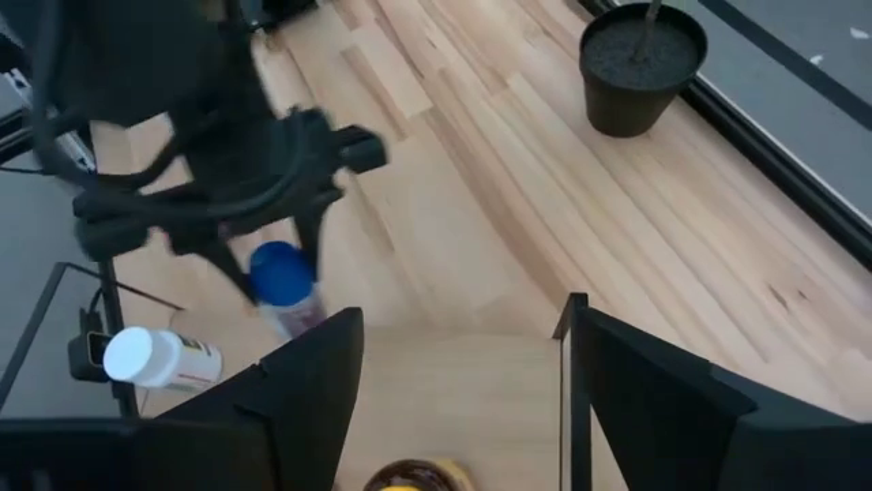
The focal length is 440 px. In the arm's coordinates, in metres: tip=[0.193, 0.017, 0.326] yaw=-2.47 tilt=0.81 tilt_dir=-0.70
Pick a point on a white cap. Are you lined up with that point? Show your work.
White cap: at (134, 356)
Going straight down, the gripper lands at: (515, 413)
Error right in the picture ≈ -0.299 m
Error up in the picture ≈ 0.038 m
Picture right, in the arm's axes = (cos(yaw), sin(yaw)) = (cos(-2.47), sin(-2.47)) = (-0.783, -0.622)
Picture up, in the arm's axes = (-sin(yaw), cos(yaw)) = (0.622, -0.783)
Move = error right × picture right + error up × picture up = -0.299 × (-0.783, -0.622) + 0.038 × (0.622, -0.783) = (0.258, 0.156) m
New position = tip + move = (0.193, 0.017) + (0.258, 0.156) = (0.451, 0.173) m
Distance to move = √(0.258² + 0.156²) = 0.301 m
Lined up (within 0.02 m)? 0.301 ≥ 0.02, so no
